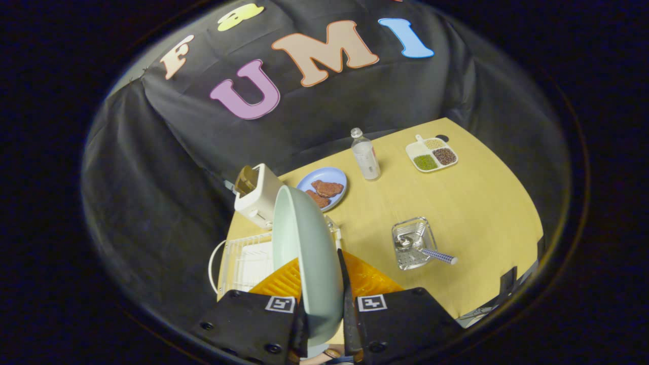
measured distance the spot at column 461, row 178 to the spot at column 379, row 122 (cm)	48
camera depth of the spot at column 379, row 122 (cm)	70
the spot at column 461, row 178 observed depth (cm)	38
